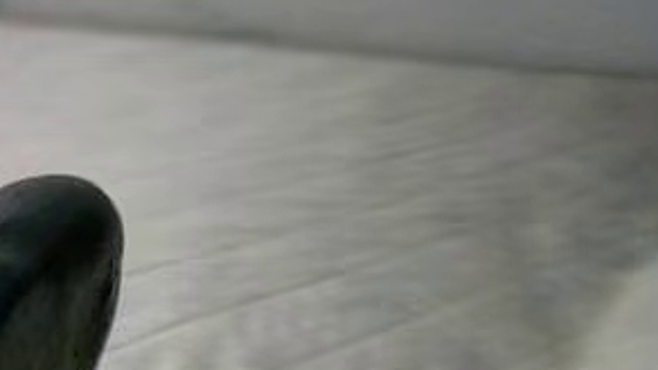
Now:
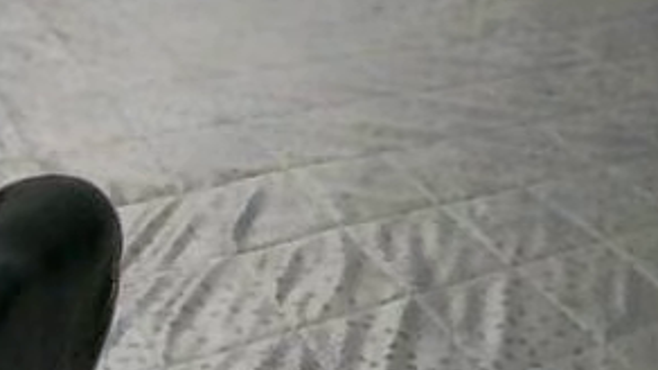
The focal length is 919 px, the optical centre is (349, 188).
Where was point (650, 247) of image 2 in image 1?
[476, 314]
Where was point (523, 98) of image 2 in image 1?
[363, 187]
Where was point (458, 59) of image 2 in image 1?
[302, 157]
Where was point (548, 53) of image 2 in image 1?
[387, 143]
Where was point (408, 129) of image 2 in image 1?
[255, 226]
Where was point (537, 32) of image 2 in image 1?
[377, 125]
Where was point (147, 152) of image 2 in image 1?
hidden
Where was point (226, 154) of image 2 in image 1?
hidden
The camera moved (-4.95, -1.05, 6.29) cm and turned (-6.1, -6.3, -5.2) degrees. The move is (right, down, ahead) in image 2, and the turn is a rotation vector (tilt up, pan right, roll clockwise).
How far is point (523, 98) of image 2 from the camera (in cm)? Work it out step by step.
In image 1: (363, 187)
Lens distortion: small
With the camera's turn undone = (363, 187) rotated by (6.1, 6.3, 5.2) degrees = (470, 94)
Shift in x = 470 - 523 = -53 px
Pixels from centre = 470 - 349 = 121 px
Depth = (focal length · move right - pixels from centre · move ahead) / shift = (919 · (-4.95) - 121 · 6.29) / (-53) = (-4549.05 - 761.09) / (-53) = -5310.14 / (-53) = 100.2 cm
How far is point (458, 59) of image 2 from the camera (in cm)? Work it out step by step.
In image 1: (302, 157)
Lens distortion: small
With the camera's turn undone = (302, 157) rotated by (6.1, 6.3, 5.2) degrees = (411, 59)
Shift in x = 411 - 458 = -47 px
Pixels from centre = 411 - 349 = 62 px
Depth = (focal length · move right - pixels from centre · move ahead) / shift = (919 · (-4.95) - 62 · 6.29) / (-47) = (-4549.05 - 389.98) / (-47) = -4939.03 / (-47) = 105.1 cm
